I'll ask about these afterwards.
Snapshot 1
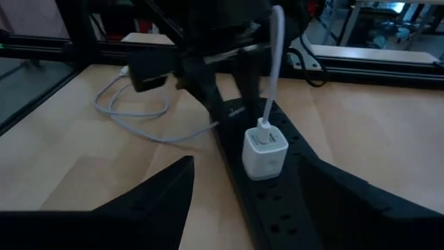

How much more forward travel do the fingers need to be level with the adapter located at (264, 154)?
about 0.07 meters
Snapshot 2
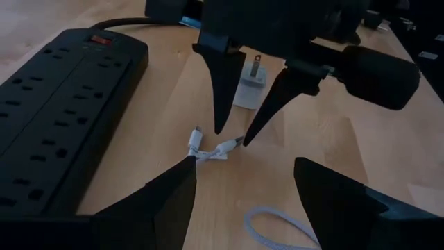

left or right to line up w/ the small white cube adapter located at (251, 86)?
right
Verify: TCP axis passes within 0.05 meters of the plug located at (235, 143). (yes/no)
yes
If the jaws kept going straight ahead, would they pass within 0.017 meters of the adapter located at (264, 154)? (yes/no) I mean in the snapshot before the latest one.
no
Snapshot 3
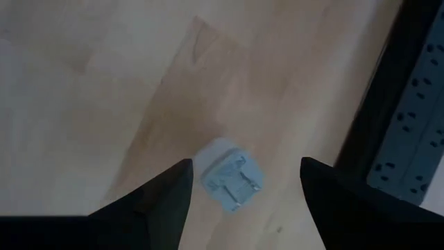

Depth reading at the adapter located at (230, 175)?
about 0.14 meters
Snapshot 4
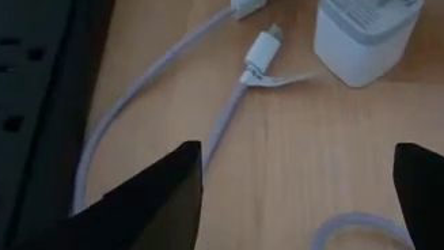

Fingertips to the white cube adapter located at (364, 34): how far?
about 0.07 meters
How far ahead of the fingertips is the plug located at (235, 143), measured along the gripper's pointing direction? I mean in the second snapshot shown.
about 0.10 meters
